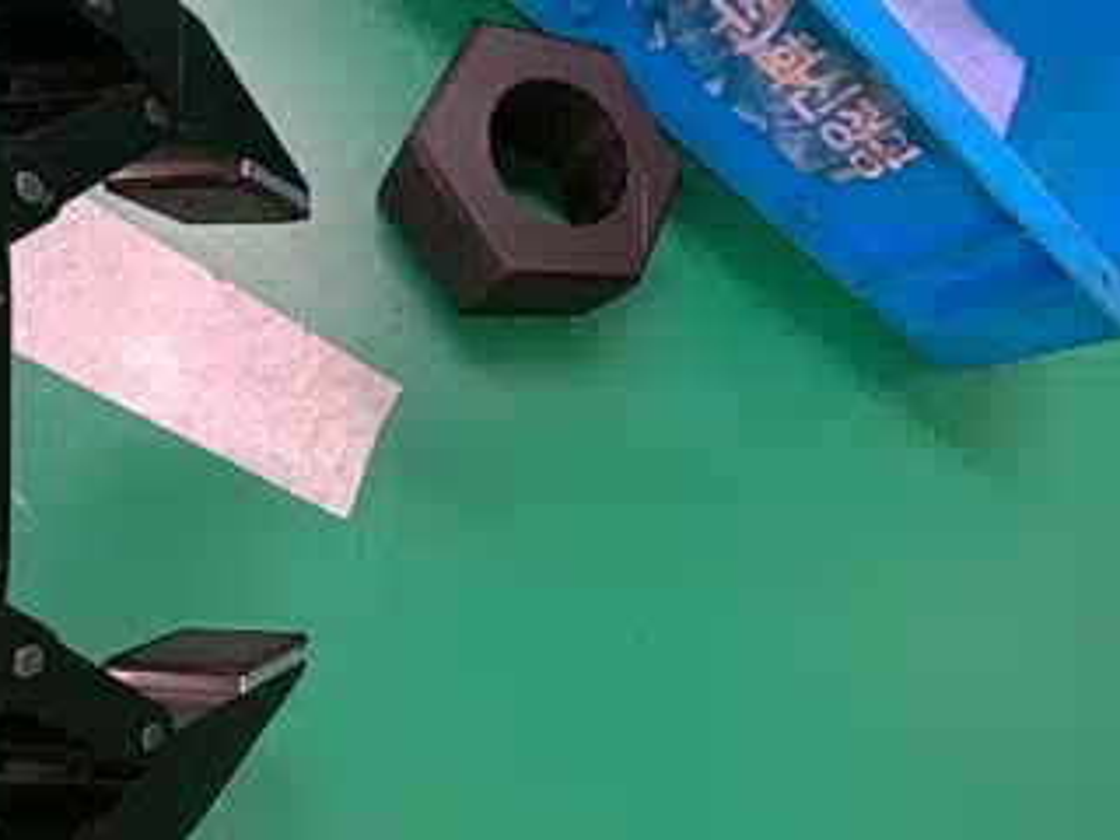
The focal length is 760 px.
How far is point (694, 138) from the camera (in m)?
0.32
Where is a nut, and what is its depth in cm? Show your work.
Position in the image: (533, 99)
Opposite edges: (480, 308), (585, 45)
Apparent size = √((585 - 480)² + (308 - 45)²) = 283 px
Physical size ≈ 9.7 cm
Depth = focal length · physical size / apparent size = 760 · 9.7 / 283 = 26.0 cm
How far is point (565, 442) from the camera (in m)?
0.29
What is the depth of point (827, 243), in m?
0.35
